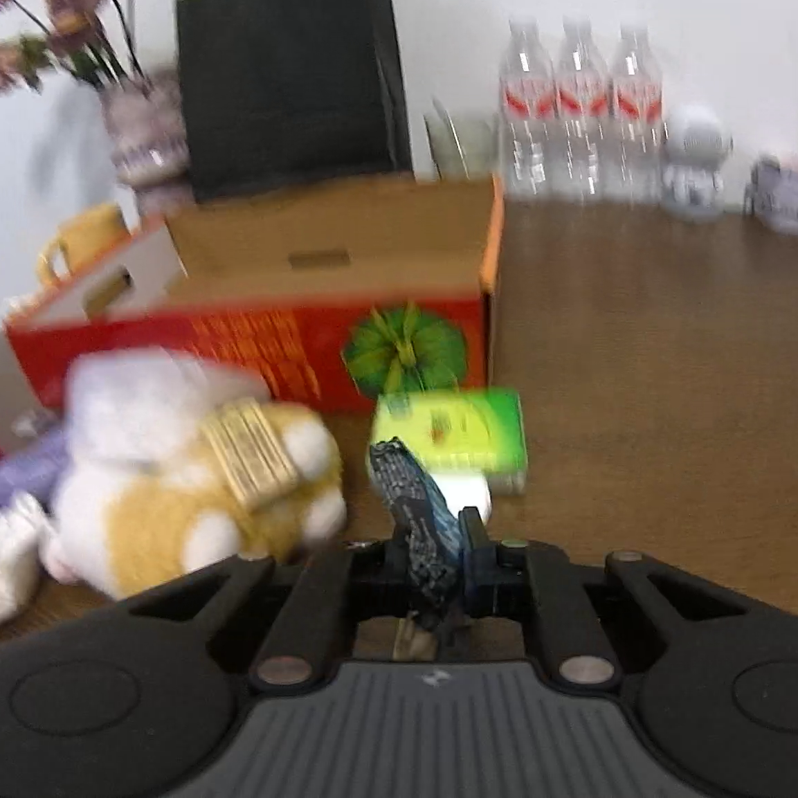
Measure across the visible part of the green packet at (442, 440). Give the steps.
Real size ≈ 6.6 cm
Opposite edges: (372, 440), (524, 440)
Size in pixels = 524 − 372 = 152 px
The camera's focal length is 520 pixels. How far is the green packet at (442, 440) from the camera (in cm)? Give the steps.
Depth = focal length × real size ÷ size in pixels = 520 × 6.6 ÷ 152 = 22.6 cm
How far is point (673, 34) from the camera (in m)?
0.458
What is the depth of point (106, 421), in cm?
17.6
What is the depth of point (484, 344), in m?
0.236
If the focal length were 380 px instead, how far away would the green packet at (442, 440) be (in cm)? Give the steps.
Depth = focal length × real size ÷ size in pixels = 380 × 6.6 ÷ 152 = 16.5 cm
